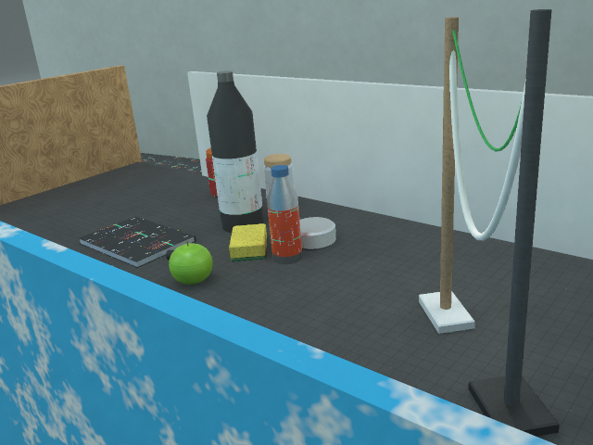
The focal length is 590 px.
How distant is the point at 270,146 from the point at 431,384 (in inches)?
44.12

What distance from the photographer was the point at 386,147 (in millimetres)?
1463

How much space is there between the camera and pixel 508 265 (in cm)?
98.0

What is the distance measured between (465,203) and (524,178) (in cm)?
17.5

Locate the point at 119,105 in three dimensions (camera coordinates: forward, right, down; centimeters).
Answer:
(167.4, -49.1, -32.6)

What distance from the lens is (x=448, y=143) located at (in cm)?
74.9

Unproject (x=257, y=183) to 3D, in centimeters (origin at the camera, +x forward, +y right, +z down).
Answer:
(118.7, -7.8, -7.8)

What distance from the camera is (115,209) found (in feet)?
4.541

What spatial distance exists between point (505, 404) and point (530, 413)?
27 millimetres

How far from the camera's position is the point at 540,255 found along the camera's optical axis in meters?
1.005

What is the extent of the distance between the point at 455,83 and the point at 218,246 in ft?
1.947

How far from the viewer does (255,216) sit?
1.199 metres

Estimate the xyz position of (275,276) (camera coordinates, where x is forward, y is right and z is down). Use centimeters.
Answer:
(101.1, -3.5, 9.2)

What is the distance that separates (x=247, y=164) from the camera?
3.791ft

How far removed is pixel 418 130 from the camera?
1388 millimetres

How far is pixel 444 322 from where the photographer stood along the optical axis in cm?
81.2

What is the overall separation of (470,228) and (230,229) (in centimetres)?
60.2
